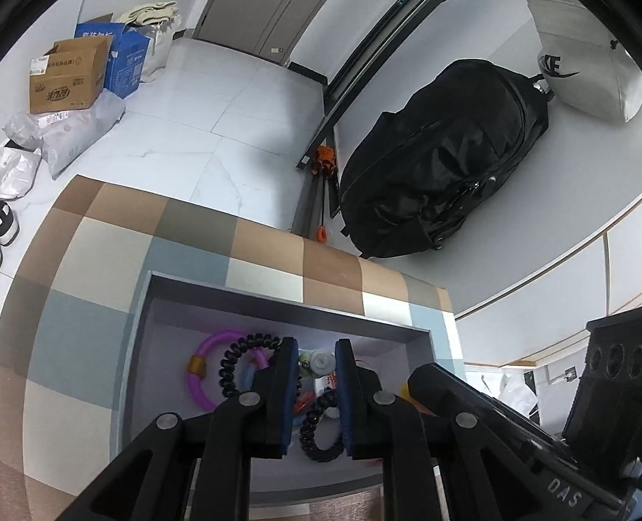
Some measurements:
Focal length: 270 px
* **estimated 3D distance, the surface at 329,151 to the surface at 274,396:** 115.2 cm
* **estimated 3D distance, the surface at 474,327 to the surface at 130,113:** 133.1 cm
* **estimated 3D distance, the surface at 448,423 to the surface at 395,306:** 20.7 cm
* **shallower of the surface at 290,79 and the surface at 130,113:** the surface at 130,113
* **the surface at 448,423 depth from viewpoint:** 6.6 cm
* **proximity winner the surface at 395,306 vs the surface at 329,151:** the surface at 395,306
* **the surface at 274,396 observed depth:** 7.7 cm
